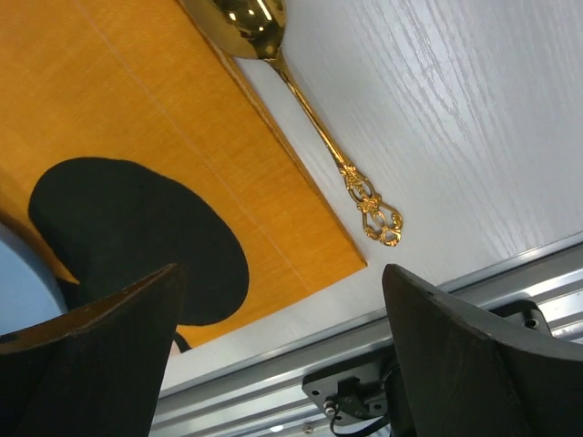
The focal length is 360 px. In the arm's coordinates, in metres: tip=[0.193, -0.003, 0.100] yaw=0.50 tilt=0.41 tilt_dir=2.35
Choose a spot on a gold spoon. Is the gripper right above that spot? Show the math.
Gold spoon: at (246, 27)
Where the gripper would land: (300, 190)
Offset right in the picture ≈ -0.025 m
Offset up in the picture ≈ 0.091 m
Picture right, in the arm's axes = (cos(yaw), sin(yaw)) = (cos(0.50), sin(0.50)) = (0.878, 0.479)
Picture up, in the arm's axes = (-sin(yaw), cos(yaw)) = (-0.479, 0.878)
Move = offset right × picture right + offset up × picture up = -0.025 × (0.878, 0.479) + 0.091 × (-0.479, 0.878) = (-0.066, 0.068) m
New position = tip + move = (0.193, -0.003) + (-0.066, 0.068) = (0.127, 0.065) m
Length of the move = √((-0.066)² + 0.068²) = 0.095 m
Lined up (within 0.02 m)? 0.095 ≥ 0.02, so no
